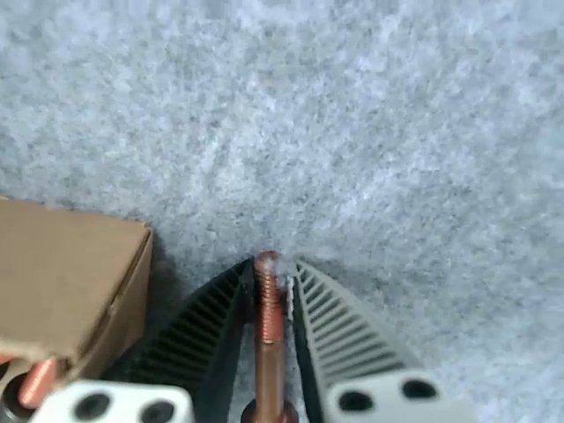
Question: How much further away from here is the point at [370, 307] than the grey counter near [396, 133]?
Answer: Approx. 2.7 cm

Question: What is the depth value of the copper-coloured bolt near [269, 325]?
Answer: Approx. 12.3 cm

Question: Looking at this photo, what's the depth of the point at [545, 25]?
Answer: Approx. 9.5 cm

